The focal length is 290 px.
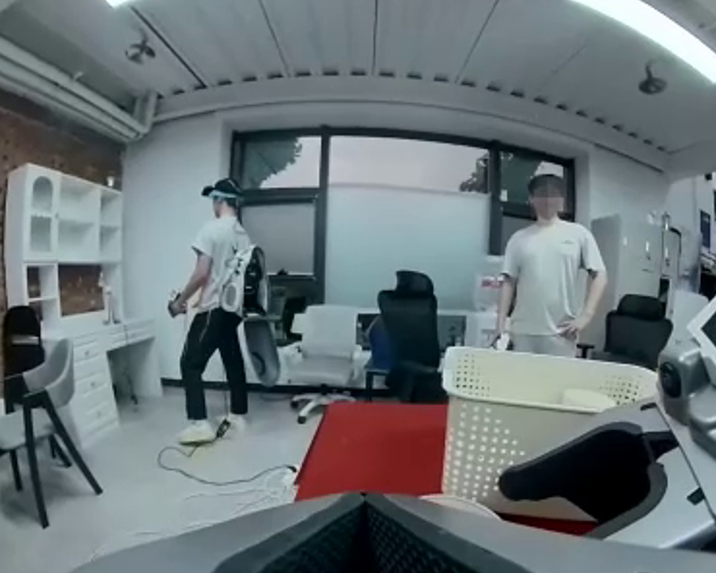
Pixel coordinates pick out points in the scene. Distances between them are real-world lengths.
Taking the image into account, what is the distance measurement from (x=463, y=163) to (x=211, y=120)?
8.011 feet

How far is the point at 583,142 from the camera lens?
245.7 centimetres

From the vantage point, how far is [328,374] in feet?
6.63

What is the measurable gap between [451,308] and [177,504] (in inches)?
106.56

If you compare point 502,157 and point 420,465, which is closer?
point 420,465

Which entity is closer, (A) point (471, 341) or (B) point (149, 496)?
(B) point (149, 496)

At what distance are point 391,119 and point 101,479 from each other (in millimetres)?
3493

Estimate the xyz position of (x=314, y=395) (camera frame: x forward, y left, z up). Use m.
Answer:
(2.251, 0.361, -0.883)

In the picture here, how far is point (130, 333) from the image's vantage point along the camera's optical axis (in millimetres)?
1976

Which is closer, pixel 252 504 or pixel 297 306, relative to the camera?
pixel 252 504

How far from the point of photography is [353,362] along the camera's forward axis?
6.906 ft

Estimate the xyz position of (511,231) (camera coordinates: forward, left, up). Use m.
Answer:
(2.819, -1.540, 0.602)

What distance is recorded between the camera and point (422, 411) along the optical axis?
0.54 meters

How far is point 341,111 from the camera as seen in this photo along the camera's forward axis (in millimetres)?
2591

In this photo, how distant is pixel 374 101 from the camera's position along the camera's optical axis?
247.7 centimetres

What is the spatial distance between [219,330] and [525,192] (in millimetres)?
3059

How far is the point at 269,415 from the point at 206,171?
225.8cm

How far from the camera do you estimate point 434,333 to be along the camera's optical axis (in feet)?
6.24

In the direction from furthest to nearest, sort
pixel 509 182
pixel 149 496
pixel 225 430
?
pixel 509 182, pixel 225 430, pixel 149 496

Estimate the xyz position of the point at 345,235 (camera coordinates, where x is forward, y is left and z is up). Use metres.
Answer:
(2.872, 0.121, 0.498)

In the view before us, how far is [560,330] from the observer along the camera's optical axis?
4.935ft

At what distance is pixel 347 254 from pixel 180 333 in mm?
1769

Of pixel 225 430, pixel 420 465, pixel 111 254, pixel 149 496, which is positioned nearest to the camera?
pixel 420 465
